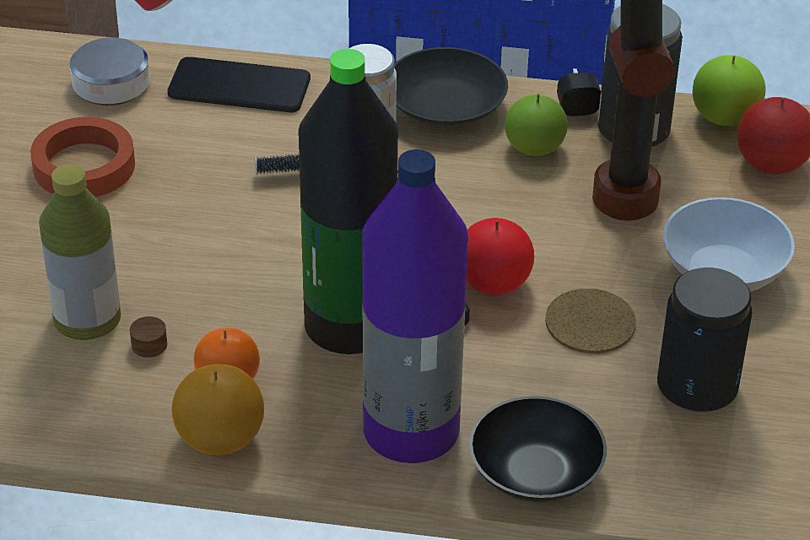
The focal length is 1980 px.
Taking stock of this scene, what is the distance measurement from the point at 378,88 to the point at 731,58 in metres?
0.38

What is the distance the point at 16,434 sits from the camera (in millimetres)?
1785

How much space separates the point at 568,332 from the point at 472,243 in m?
0.12

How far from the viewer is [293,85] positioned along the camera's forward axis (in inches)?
85.14

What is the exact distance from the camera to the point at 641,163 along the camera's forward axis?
6.496 ft

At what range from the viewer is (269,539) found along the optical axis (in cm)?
271.0

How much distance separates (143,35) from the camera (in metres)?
3.58

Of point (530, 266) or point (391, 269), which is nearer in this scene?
point (391, 269)

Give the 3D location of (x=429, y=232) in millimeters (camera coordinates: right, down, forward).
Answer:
(20, -30, 1603)

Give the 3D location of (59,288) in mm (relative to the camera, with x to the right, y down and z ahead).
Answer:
(-321, 18, 1838)

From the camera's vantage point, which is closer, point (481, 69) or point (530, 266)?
point (530, 266)

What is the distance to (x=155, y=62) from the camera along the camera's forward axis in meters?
2.20

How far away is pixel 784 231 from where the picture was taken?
6.387 feet

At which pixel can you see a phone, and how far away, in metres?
(239, 84), 2.163 metres

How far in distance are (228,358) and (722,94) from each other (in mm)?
634

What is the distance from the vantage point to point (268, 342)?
73.85 inches

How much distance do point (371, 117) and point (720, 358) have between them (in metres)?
0.38

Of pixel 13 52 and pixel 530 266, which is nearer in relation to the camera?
pixel 530 266
